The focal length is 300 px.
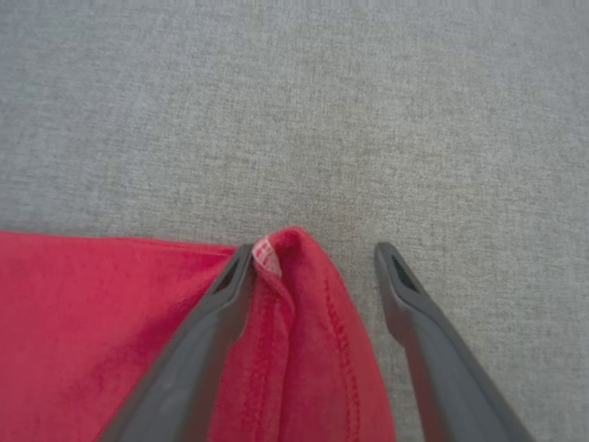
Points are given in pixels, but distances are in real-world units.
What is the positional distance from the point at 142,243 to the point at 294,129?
6.8 cm

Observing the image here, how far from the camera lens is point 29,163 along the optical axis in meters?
0.114

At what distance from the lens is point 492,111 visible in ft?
0.398

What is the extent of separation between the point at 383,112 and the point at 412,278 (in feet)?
0.229

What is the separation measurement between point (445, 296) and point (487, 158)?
0.195 ft

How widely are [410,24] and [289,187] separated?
98mm

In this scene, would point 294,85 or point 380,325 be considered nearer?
point 380,325

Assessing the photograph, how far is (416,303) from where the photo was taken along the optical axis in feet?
0.249

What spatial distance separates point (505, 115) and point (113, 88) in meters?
0.158

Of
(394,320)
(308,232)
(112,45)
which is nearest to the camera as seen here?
(394,320)

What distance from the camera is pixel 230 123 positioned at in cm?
11.8

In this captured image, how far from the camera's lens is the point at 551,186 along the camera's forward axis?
0.363ft

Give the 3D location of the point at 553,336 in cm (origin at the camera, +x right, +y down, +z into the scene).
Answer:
(9.3, 4.1, 9.3)

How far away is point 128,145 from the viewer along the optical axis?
11.5cm

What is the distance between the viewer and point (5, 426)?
90 millimetres

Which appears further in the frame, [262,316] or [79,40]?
[79,40]

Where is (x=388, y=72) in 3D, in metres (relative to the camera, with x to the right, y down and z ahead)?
(0.039, -0.063, 0.126)

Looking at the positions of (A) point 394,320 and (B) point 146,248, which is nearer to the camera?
(A) point 394,320

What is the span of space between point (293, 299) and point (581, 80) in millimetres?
168

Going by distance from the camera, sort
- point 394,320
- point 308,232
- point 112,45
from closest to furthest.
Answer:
point 394,320 < point 308,232 < point 112,45

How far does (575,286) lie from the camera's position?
9.9 cm

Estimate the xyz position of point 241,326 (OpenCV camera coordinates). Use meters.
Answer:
(-0.015, 0.031, 0.087)

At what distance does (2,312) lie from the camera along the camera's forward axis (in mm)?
99
